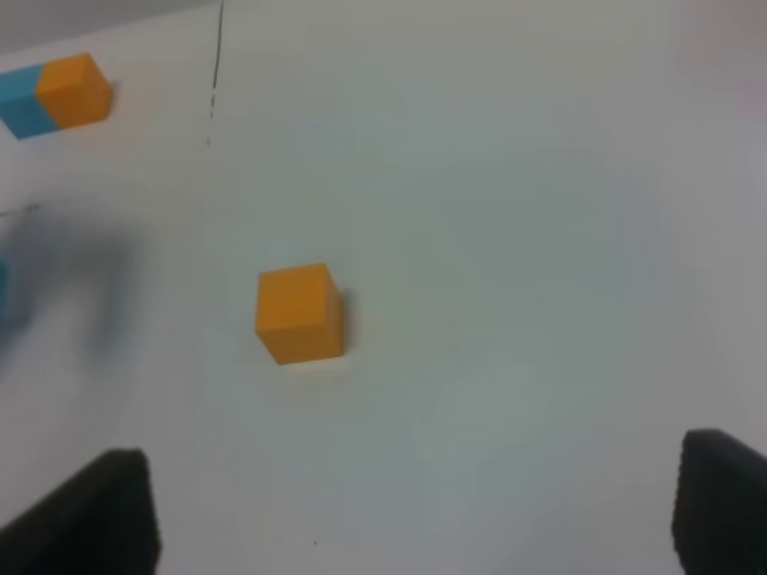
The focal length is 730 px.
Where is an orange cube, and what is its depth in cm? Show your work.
Pixel: (300, 306)
Edges: (292, 269), (305, 361)
Size in the image = √((305 − 292)² + (361 − 269)²) = 93 px
Physical size ≈ 4.8 cm
Distance from the camera = focal length × physical size / size in the image = 730 × 4.8 / 93 = 37.7 cm
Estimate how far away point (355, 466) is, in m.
0.333
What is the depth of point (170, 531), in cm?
32.9
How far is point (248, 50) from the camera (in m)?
0.543
